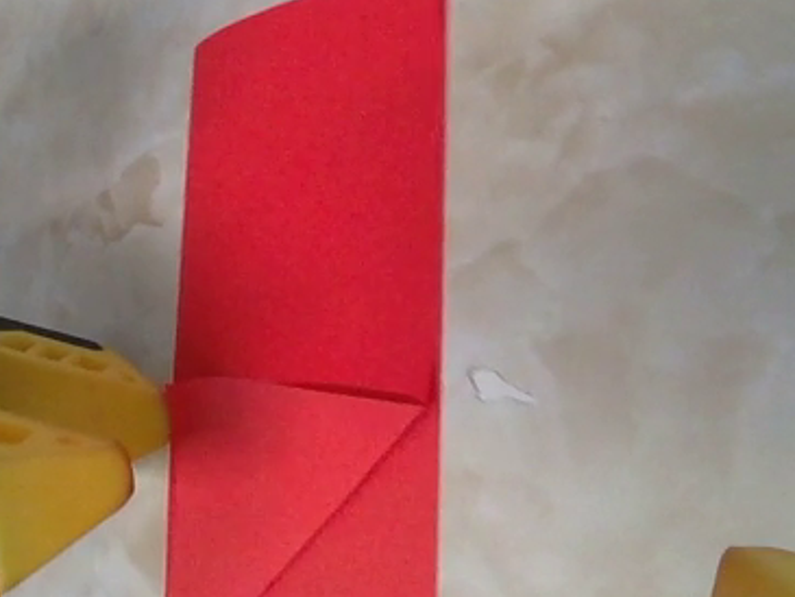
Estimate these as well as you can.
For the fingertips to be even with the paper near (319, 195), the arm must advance 14.4 centimeters.
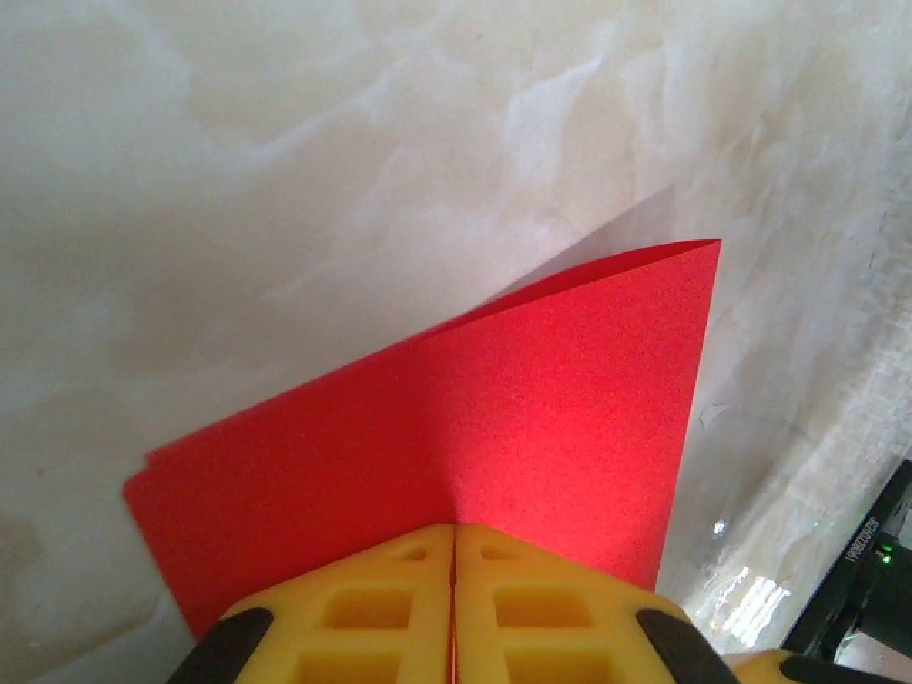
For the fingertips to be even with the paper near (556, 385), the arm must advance 1.5 centimeters.
